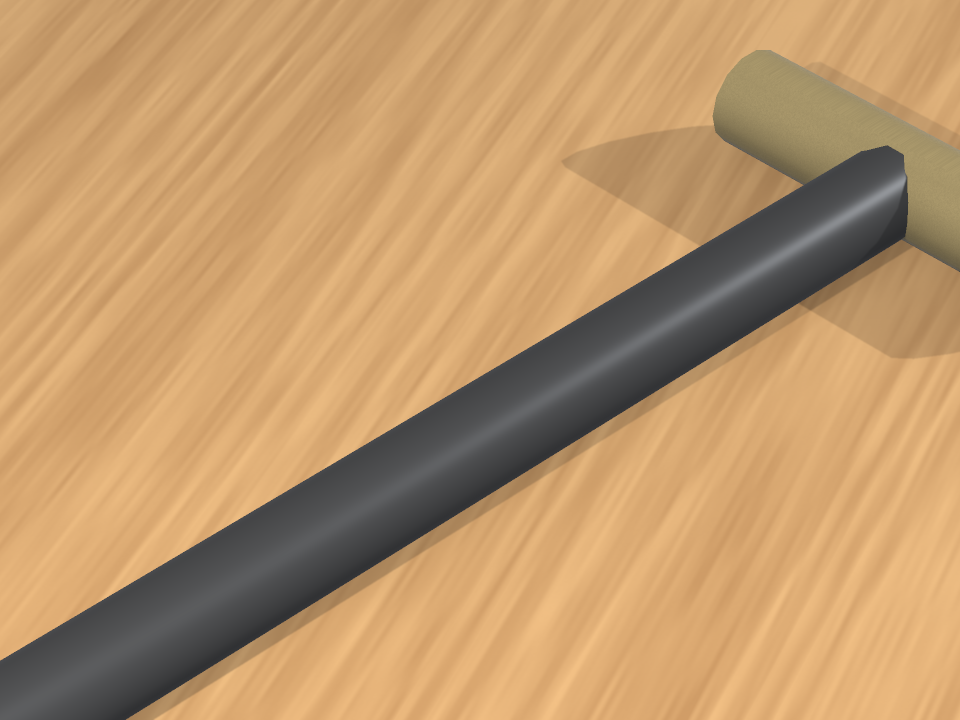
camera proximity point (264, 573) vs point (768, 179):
point (264, 573)
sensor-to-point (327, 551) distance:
0.739 meters
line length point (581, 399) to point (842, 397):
0.071 meters
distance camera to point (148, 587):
0.721 meters
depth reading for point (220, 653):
0.726 meters
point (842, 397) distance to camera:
0.811 meters
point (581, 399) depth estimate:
0.781 meters
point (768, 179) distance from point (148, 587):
0.240 meters
